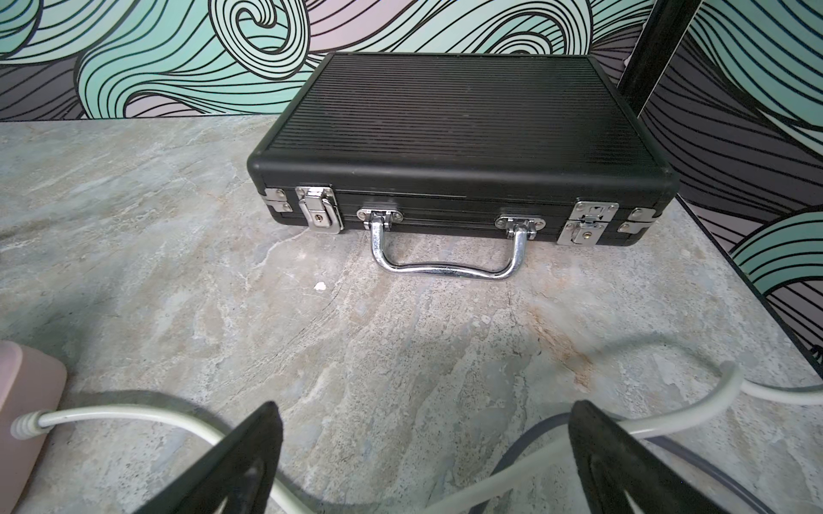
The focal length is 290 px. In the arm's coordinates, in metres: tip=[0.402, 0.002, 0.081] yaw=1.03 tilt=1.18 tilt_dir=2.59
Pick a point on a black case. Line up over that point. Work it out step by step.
Black case: pixel (458, 140)
Spot straight below the gripper: (417, 458)
Offset right in the image ≈ 0.029 m
Offset up in the image ≈ 0.184 m
Image right, in the arm's axes = (cos(yaw), sin(yaw)) = (cos(1.03), sin(1.03)) = (0.515, 0.857)
Image up, in the arm's axes = (-sin(yaw), cos(yaw)) = (-0.857, 0.515)
Move = offset right * image right + offset up * image up = 0.029 * (0.515, 0.857) + 0.184 * (-0.857, 0.515) = (-0.143, 0.120) m
Goal = tip + move = (0.402, 0.002) + (-0.143, 0.120) = (0.259, 0.122) m
Distance to move = sqrt((-0.143)^2 + 0.120^2) = 0.187 m
Lined up to begin with (within 0.02 m)? 0.187 >= 0.02, so no
